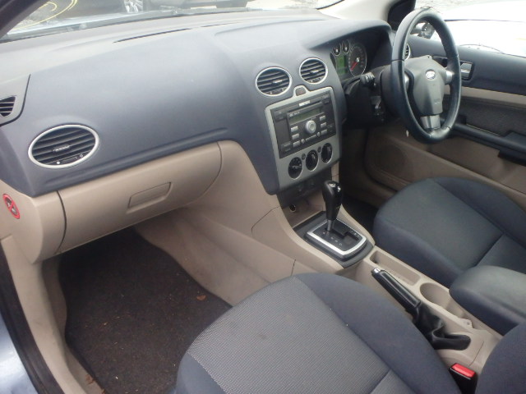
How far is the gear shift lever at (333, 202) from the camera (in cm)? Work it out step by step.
Edge pixels: (325, 180), (331, 230)
True span: about 13.3 cm
Span in pixels = sqrt((331 - 325)^2 + (230 - 180)^2) = 50 px
Focal length: about 430 px
Distance = focal length * true span / span in pixels = 430 * 13.3 / 50 = 114.4 cm
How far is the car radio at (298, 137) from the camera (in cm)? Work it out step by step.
Edge pixels: (302, 85), (302, 181)
True span: about 25.0 cm
Span in pixels = 181 - 85 = 96 px
Distance = focal length * true span / span in pixels = 430 * 25.0 / 96 = 112.0 cm
